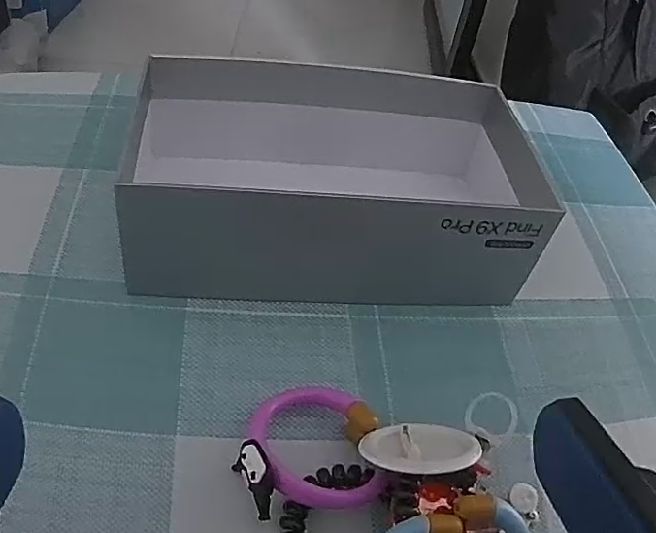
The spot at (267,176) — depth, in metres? 0.305
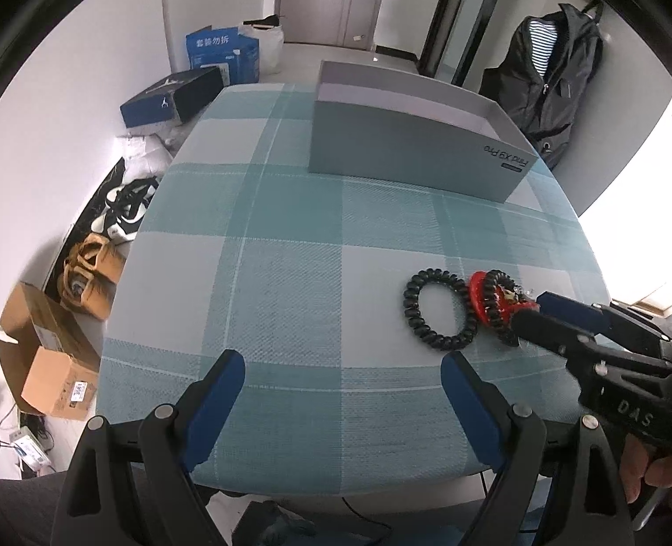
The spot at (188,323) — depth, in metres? 0.131
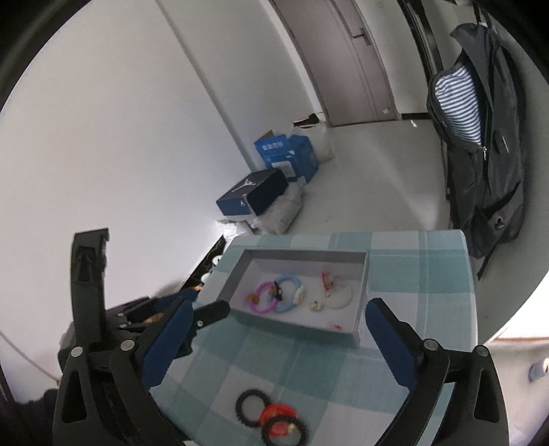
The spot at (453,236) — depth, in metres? 0.235
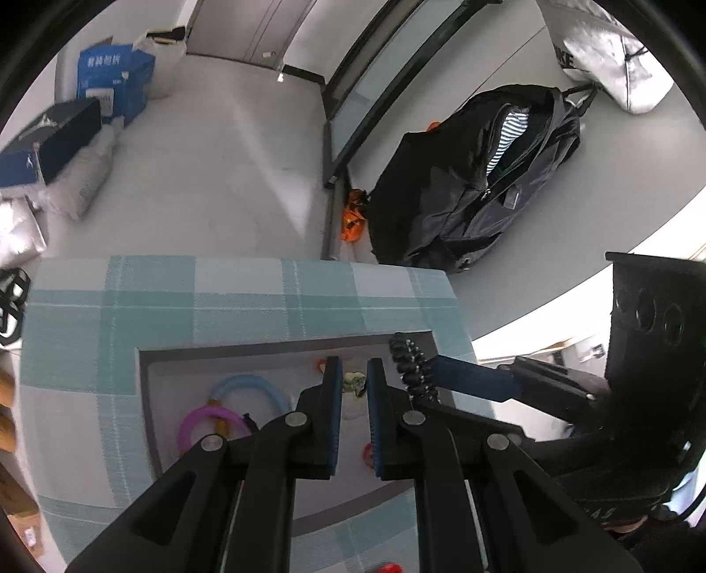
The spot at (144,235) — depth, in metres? 0.551
